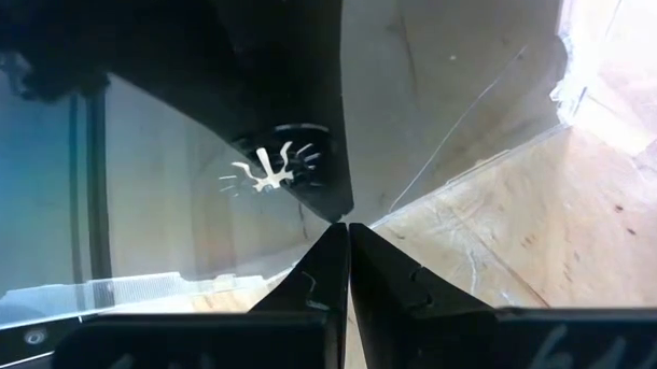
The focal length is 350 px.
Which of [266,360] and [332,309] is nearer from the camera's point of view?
[266,360]

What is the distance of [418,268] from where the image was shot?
0.075 meters

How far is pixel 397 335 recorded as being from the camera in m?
0.062

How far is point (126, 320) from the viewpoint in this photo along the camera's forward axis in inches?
1.35

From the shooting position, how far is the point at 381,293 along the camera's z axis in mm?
70

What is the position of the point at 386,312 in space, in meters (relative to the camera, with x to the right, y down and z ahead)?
(0.011, 0.025, 0.068)

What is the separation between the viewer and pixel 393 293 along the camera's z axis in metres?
0.065

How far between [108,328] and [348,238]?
0.218 ft

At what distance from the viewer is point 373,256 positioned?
81mm

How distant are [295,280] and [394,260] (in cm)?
2.3

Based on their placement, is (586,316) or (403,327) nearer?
(586,316)

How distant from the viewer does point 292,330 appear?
3.4 cm

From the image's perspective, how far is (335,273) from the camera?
0.236ft

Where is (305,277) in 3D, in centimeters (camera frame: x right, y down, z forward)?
(-0.5, 1.8, 7.0)

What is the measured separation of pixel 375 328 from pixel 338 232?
0.092 ft

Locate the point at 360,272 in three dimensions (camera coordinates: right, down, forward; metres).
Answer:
(0.008, 0.022, 0.087)

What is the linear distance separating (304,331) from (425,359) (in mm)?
26

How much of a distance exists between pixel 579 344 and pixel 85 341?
4.8 cm

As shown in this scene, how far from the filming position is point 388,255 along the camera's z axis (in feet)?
0.268
